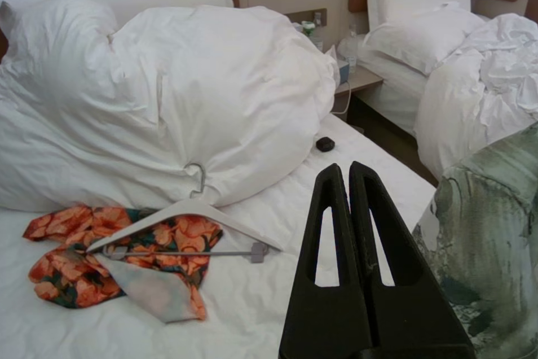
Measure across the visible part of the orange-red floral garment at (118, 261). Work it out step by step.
Actual size ≈ 33.6 cm
Edges: (45, 254), (206, 271)
Apparent size = sqrt((206 - 45)^2 + (271 - 254)^2) = 162 px
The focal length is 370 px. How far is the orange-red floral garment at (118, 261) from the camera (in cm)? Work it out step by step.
Distance = focal length * actual size / apparent size = 370 * 33.6 / 162 = 76.7 cm
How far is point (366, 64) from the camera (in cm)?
189.2
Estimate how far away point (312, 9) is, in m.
1.952
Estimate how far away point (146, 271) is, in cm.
78.6
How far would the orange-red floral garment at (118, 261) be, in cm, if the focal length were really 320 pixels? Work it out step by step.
Distance = focal length * actual size / apparent size = 320 * 33.6 / 162 = 66.4 cm
